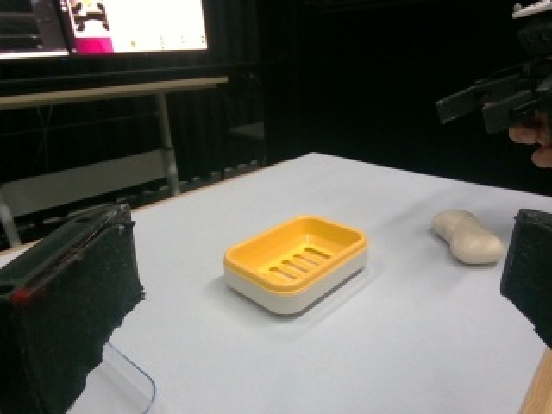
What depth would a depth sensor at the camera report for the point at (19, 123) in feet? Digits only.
6.1
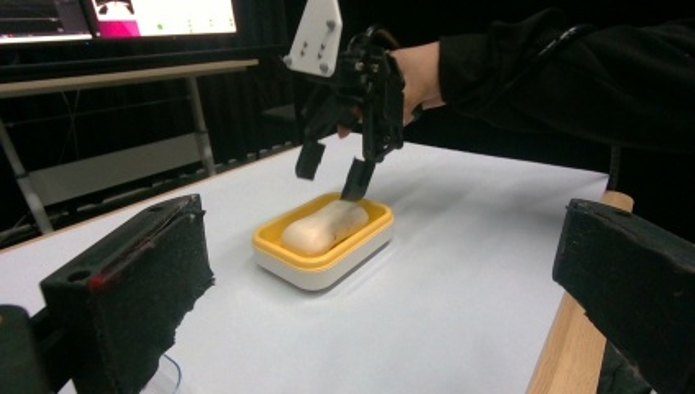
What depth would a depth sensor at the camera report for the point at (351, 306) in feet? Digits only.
1.0
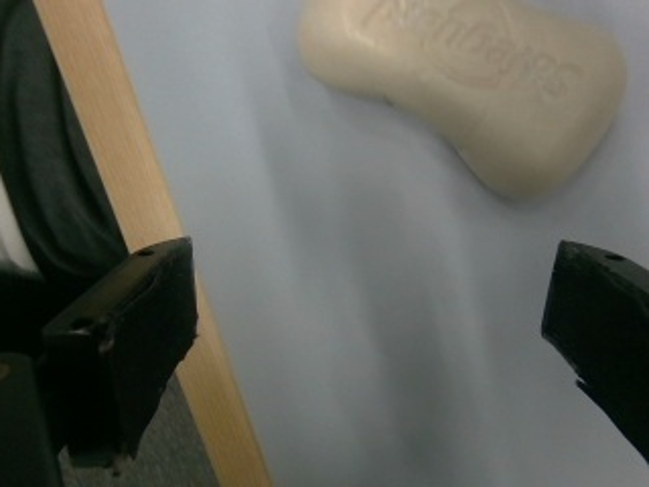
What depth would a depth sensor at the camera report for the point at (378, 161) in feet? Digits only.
0.5
